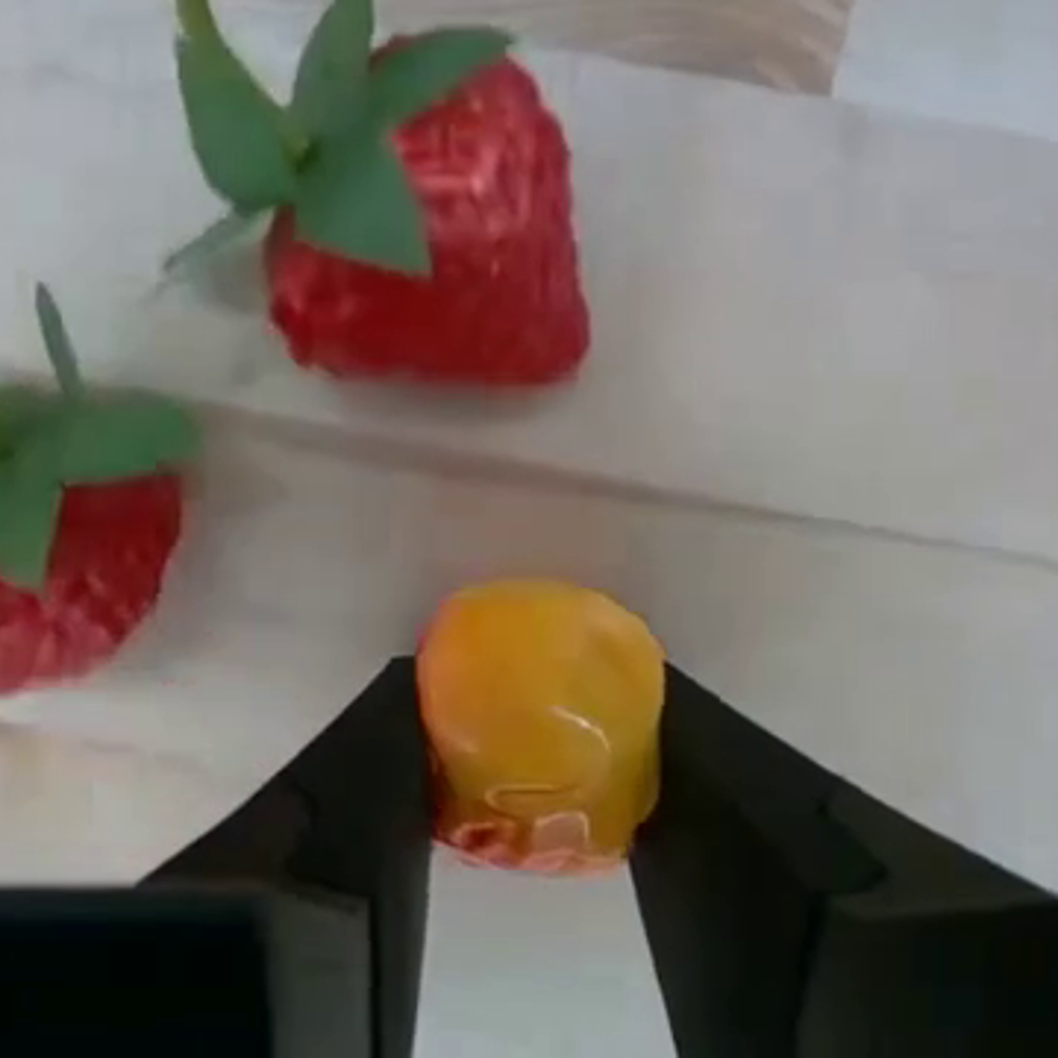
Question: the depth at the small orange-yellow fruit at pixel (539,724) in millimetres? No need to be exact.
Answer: 85 millimetres

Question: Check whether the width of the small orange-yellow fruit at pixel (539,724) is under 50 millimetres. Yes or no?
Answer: yes

